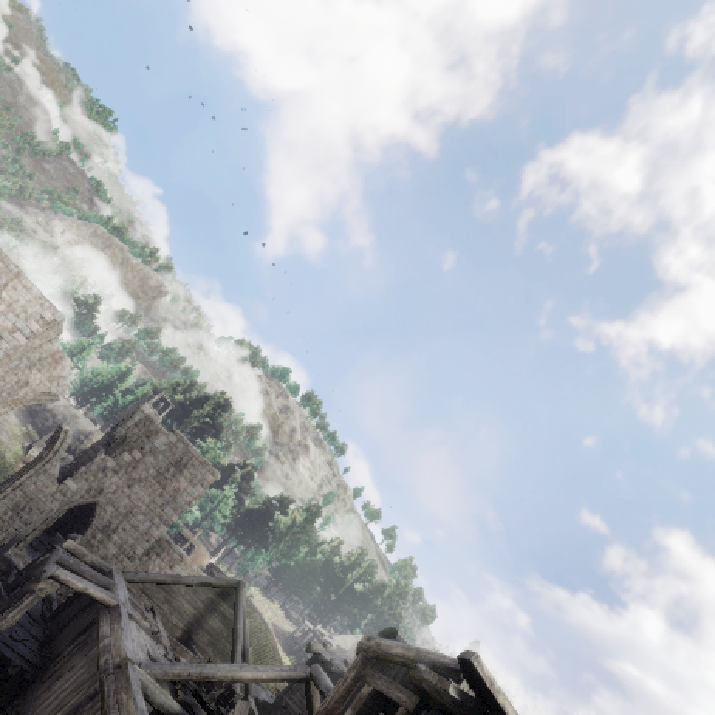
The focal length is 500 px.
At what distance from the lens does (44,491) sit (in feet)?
88.7

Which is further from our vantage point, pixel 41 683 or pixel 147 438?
pixel 147 438

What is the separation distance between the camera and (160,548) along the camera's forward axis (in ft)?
101

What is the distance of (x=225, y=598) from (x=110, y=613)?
7.62m

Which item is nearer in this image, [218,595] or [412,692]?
[412,692]

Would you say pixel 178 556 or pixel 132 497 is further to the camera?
pixel 178 556

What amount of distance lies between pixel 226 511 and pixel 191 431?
13240 mm

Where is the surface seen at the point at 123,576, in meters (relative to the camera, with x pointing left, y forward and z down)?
(10.26, 22.12, 9.53)

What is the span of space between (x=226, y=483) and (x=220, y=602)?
5630 centimetres

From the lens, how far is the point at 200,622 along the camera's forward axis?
23.6m

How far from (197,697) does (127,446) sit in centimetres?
2198

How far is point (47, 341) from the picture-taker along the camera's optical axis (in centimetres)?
2755

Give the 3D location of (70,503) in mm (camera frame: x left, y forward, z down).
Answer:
(15730, 27537, 7951)

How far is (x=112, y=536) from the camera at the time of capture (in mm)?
28555

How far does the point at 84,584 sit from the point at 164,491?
12.8 meters

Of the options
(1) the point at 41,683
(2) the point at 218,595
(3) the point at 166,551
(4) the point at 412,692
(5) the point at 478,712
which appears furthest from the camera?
(3) the point at 166,551

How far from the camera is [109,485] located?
93.9 ft

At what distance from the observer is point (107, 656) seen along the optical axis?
48.2 ft

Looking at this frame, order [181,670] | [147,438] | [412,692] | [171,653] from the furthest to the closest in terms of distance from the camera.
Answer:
1. [147,438]
2. [171,653]
3. [181,670]
4. [412,692]

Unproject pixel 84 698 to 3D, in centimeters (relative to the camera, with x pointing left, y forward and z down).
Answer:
(713, 1334, 887)

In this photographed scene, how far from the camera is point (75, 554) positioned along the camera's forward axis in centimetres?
2132

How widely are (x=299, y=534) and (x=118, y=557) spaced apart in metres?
39.3

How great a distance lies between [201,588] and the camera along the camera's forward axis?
938 inches
